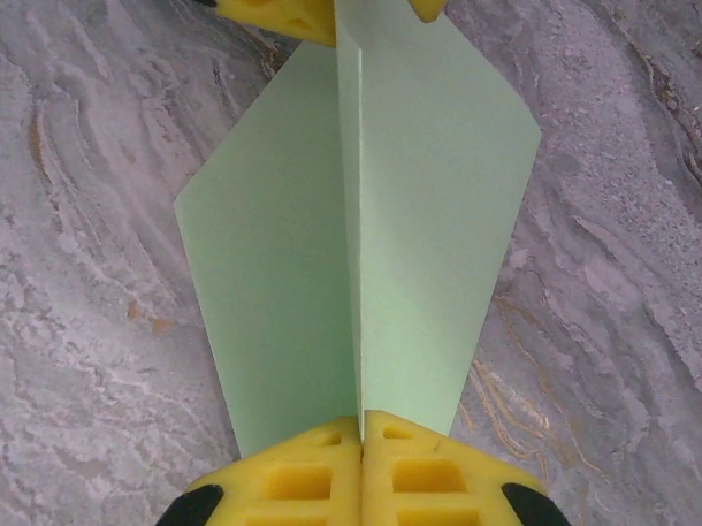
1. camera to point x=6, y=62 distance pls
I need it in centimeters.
about 13.3 cm
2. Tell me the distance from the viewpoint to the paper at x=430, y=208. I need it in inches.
about 5.9 in
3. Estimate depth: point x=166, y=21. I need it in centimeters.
about 15.3 cm
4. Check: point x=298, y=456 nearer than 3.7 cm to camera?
no
